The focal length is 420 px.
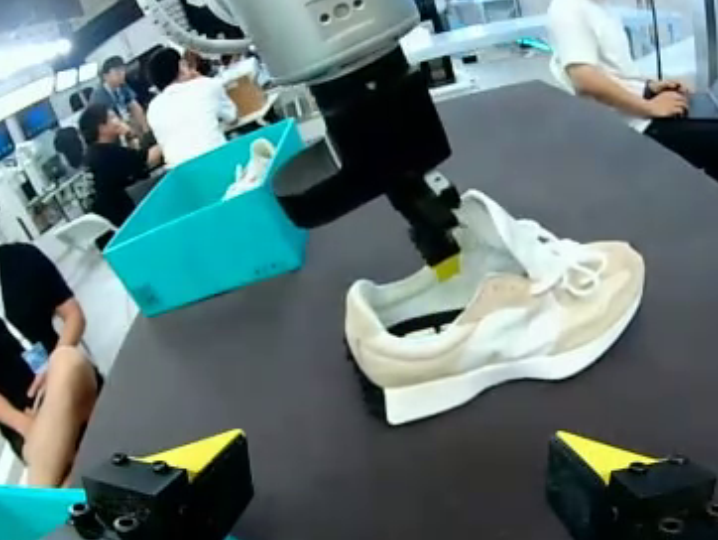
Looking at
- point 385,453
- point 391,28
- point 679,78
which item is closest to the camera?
point 391,28

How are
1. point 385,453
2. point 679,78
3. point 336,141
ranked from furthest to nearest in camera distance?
point 679,78, point 385,453, point 336,141

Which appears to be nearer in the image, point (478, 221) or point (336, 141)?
point (336, 141)

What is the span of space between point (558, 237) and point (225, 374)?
17.40 inches

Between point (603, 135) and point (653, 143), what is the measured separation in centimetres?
9.9

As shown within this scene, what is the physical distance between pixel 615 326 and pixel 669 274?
0.133 m

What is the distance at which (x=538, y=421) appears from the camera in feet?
1.002

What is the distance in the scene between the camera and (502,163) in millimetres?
679

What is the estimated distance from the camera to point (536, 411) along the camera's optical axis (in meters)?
0.313

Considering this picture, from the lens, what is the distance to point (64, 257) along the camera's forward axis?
4243 millimetres

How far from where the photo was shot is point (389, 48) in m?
0.209

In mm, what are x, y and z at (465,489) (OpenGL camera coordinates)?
(78, -168, -282)

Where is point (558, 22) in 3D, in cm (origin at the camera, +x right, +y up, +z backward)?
(60.2, 78.4, -104.1)

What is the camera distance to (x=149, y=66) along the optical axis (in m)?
1.571

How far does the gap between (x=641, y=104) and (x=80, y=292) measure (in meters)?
4.013

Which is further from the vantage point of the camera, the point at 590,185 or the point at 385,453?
the point at 590,185

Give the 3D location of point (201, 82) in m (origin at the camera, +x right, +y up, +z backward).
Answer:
(-0.733, 0.848, -1.687)

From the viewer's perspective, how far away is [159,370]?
1.731 feet

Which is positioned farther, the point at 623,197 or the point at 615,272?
the point at 623,197

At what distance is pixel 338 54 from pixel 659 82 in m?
1.510

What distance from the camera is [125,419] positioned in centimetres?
46.7

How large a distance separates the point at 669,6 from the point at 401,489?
9.602ft

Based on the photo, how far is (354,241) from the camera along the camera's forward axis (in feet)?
2.042
